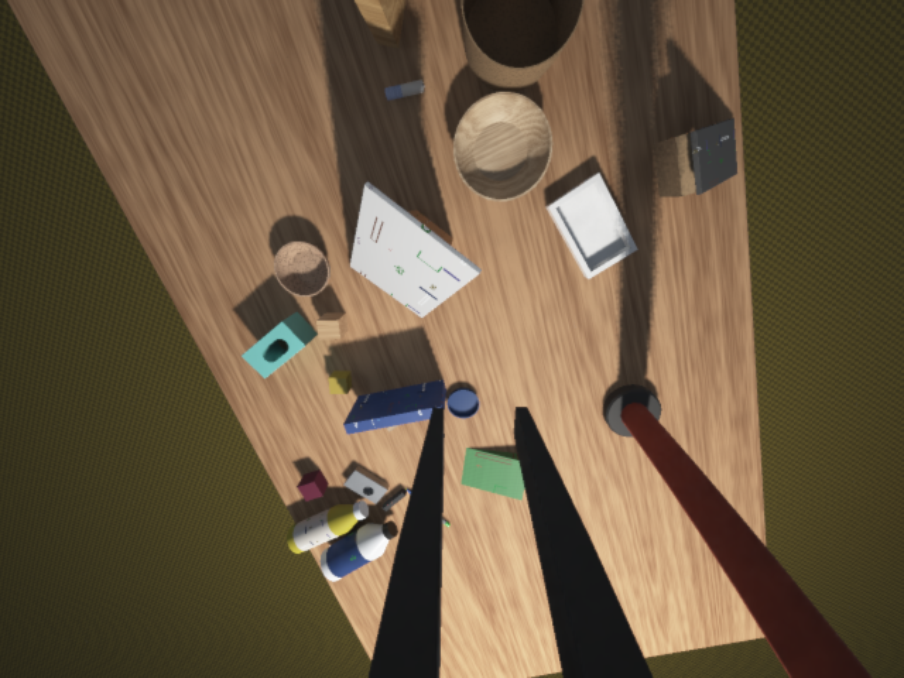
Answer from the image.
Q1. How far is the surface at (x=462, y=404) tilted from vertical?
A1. 90°

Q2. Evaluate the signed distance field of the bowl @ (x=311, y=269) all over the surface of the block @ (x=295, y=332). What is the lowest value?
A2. 4 centimetres

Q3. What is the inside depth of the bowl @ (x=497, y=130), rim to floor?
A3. 3 centimetres

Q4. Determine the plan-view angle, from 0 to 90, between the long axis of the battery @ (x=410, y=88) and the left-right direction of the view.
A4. 11°

